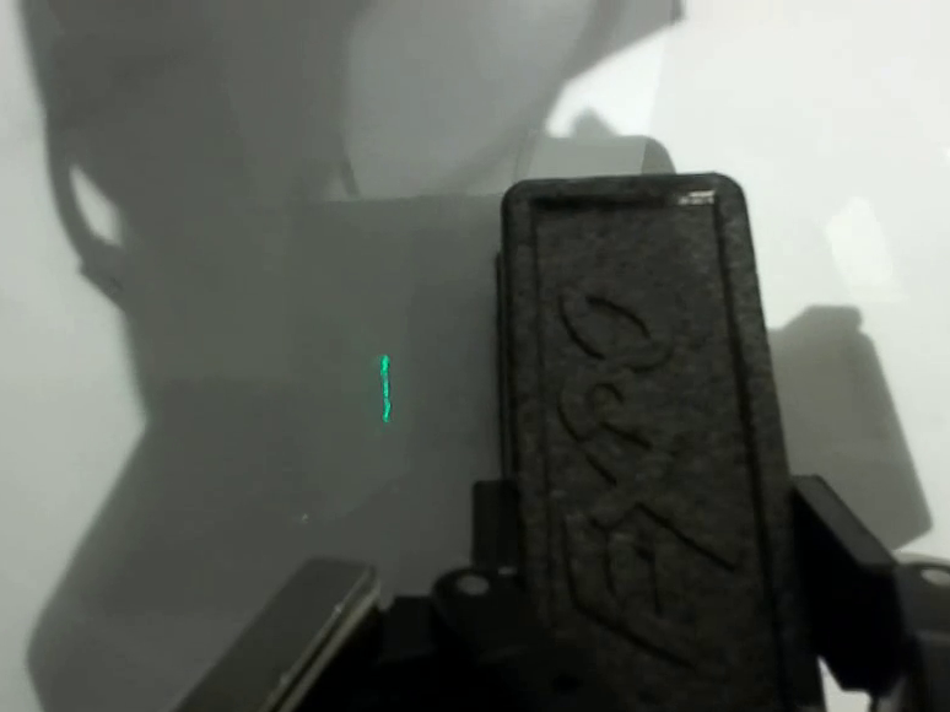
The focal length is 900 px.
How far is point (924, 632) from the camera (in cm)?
10.7
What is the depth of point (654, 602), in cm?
14.4
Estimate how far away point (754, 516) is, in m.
0.151
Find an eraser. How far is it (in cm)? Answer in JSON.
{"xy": [638, 393], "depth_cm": 15.8}
